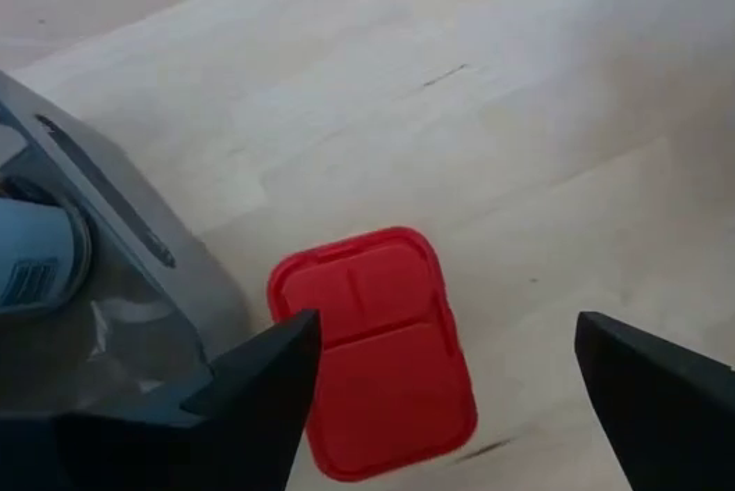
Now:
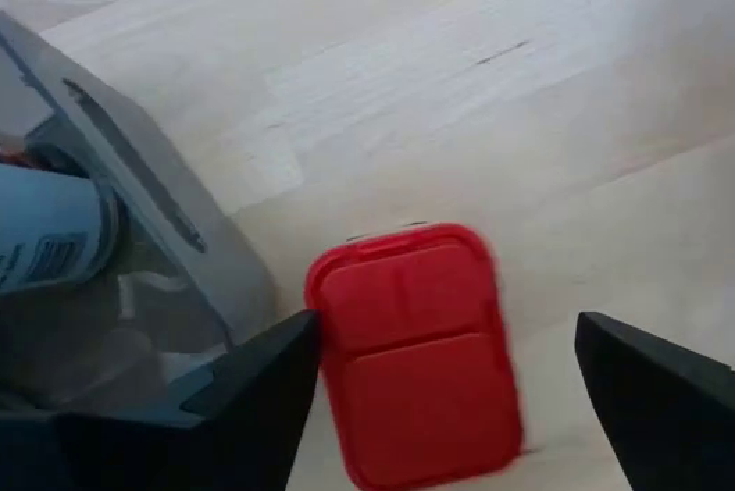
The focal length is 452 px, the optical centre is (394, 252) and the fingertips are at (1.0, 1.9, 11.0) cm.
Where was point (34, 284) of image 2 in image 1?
[9, 308]
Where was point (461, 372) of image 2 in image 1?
[411, 358]
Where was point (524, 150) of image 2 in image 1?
[470, 162]
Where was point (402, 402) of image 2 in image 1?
[359, 389]
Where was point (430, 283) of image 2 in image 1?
[381, 280]
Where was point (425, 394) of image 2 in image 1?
[380, 380]
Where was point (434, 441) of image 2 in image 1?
[390, 424]
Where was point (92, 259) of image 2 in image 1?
[66, 283]
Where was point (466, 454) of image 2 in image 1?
[418, 434]
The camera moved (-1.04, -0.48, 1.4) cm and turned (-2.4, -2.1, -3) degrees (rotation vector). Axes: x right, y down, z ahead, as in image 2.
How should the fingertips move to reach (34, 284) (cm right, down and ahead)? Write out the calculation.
Match in image 1: (9, 308)
Lens distortion: small
With the camera's turn undone = (9, 308) rotated by (2.4, 2.1, 3) degrees = (36, 268)
Disparity in y = 268 − 284 = -16 px
Pixels from centre = 268 − 252 = 16 px
Depth = (focal length × move down − pixels from centre × move ahead) / disparity = (452 × (-0.48) − 16 × 1.4) / (-16) = (-216.96 − 22.4) / (-16) = -239.36 / (-16) = 15.0 cm
Right of the camera ≈ -12.2 cm
Down from the camera ≈ 1.1 cm
From the fingertips = (right, down, depth) − fingertips = (-12.2, 1.1, 15.0) − (1.0, 1.9, 11.0) = (-13.2, -0.8, 4.0) cm
Between the fingers? no
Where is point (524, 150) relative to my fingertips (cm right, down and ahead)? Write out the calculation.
Match in image 1: (470, 162)
Lens distortion: small
With the camera's turn undone = (470, 162) rotated by (2.4, 2.1, 3) degrees = (493, 146)
Disparity in x = 493 − 524 = -31 px
Pixels from centre = 493 − 394 = 99 px
Depth = (focal length × move right − pixels from centre × move ahead) / disparity = (452 × (-1.04) − 99 × 1.4) / (-31) = (-470.08 − 138.6) / (-31) = -608.68 / (-31) = 19.6 cm
Right of the camera = (x − centre x) × depth / focal length = (524 − 394) × 19.6 / 452 = 5.6 cm
Down from the camera = (y − centre y) × depth / focal length = (150 − 252) × 19.6 / 452 = -4.4 cm
From the fingertips = (right, down, depth) − fingertips = (5.6, -4.4, 19.6) − (1.0, 1.9, 11.0) = (4.6, -6.3, 8.6) cm
Between the fingers? no
